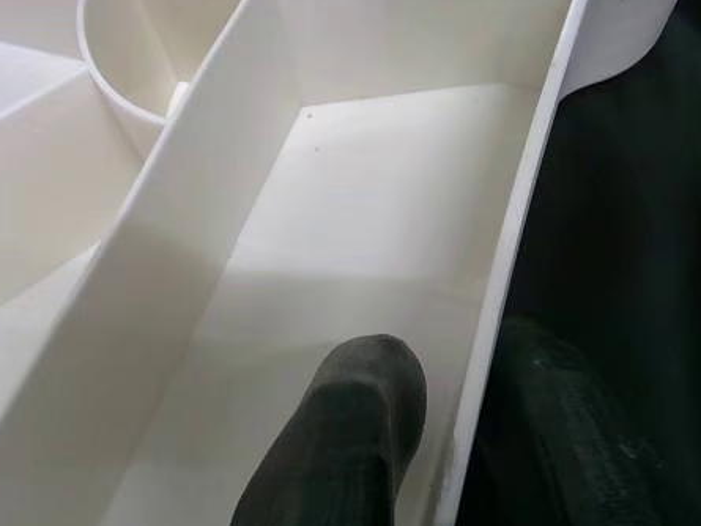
depth margin the spot at pixel <278, 170> over the spot at pixel <331, 421> (centimeters) = 9
more distant of the spot at pixel <476, 71> / the spot at pixel <361, 342> = spot at pixel <476, 71>
the spot at pixel <323, 495> vs the spot at pixel <468, 8> nearer camera = spot at pixel <323, 495>
the spot at pixel <385, 37> distance from viewpoint (centimeters) = 15
